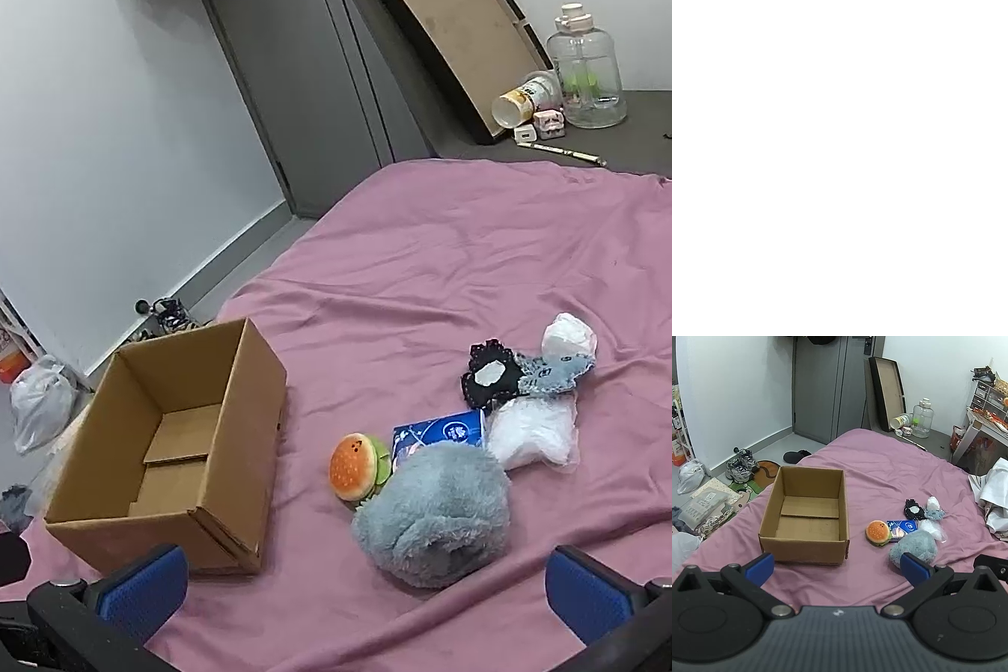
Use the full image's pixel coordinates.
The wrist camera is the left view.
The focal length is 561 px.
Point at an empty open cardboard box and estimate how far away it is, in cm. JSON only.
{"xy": [177, 450], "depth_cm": 52.0}
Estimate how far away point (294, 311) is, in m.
0.61
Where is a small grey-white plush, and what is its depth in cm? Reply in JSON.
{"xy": [551, 376], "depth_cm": 39.4}
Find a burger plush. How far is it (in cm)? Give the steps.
Pixel: (359, 467)
Opposite edges: (336, 496), (378, 441)
Span in pixels = √((378 − 336)² + (496 − 441)²) = 69 px
True span ≈ 5.2 cm
Distance = focal length × true span ÷ span in pixels = 561 × 5.2 ÷ 69 = 42.3 cm
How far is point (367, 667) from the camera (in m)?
0.33
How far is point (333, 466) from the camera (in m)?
0.43
